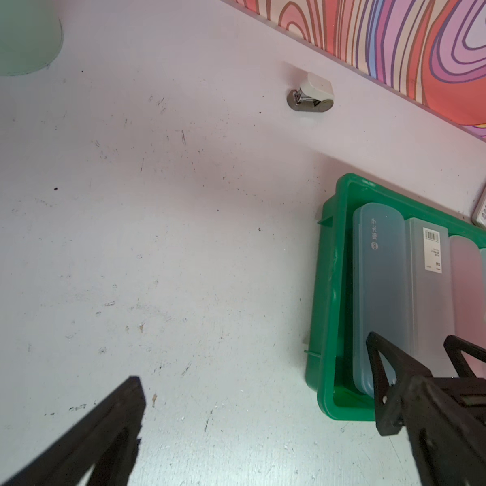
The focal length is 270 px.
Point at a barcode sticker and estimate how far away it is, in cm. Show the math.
Location: (433, 258)
Opposite edges: (431, 229), (433, 271)
Size in the image = sqrt((433 - 431)**2 + (271 - 229)**2) = 42 px
Physical size ~ 5.7 cm
Distance from the camera = focal length * physical size / size in the image = 270 * 5.7 / 42 = 36.6 cm
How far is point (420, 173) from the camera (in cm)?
47.8
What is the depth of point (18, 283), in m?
0.230
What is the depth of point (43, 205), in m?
0.248
